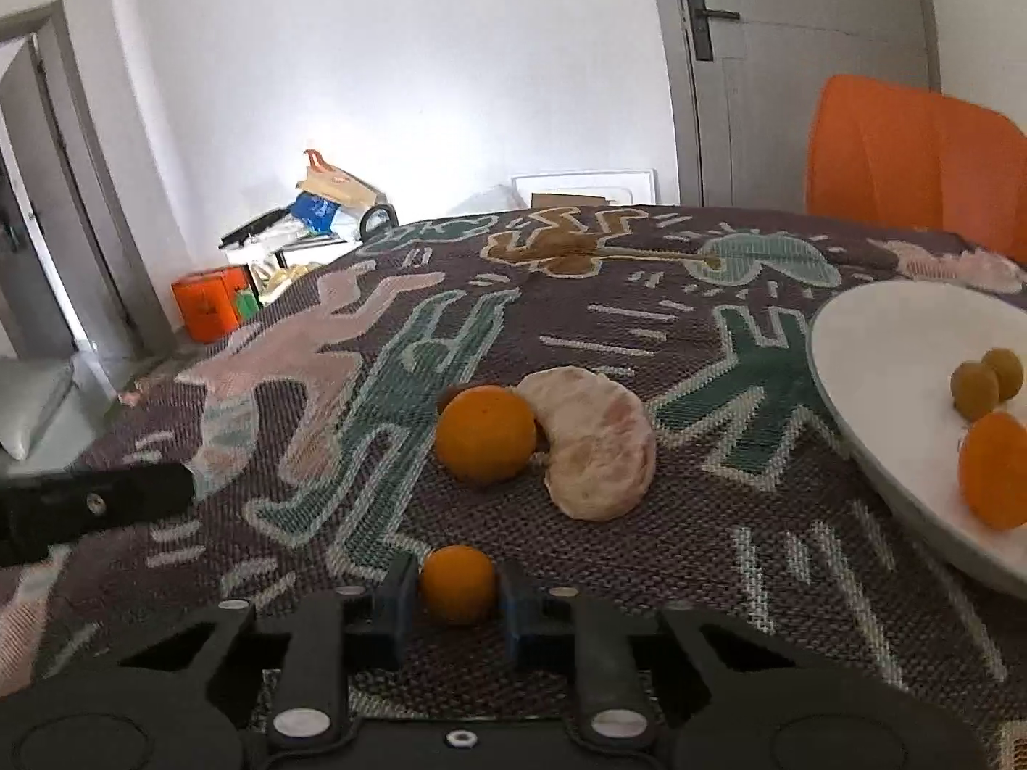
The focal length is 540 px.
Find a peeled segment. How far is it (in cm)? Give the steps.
Location: (601, 441)
Opposite edges: (549, 453), (649, 421)
Size in pixels = √((649 − 549)² + (453 − 421)²) = 105 px
Actual size ≈ 4.0 cm
Depth = focal length × actual size ÷ size in pixels = 540 × 4.0 ÷ 105 = 20.6 cm
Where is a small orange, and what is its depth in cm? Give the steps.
Location: (456, 579)
Opposite edges: (457, 545), (457, 625)
Size in pixels = 625 − 545 = 80 px
Actual size ≈ 2.0 cm
Depth = focal length × actual size ÷ size in pixels = 540 × 2.0 ÷ 80 = 13.5 cm
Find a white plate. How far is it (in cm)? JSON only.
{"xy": [888, 346], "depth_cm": 19.5}
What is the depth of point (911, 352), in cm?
19.4
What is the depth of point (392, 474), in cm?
22.9
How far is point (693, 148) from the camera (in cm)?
134.5
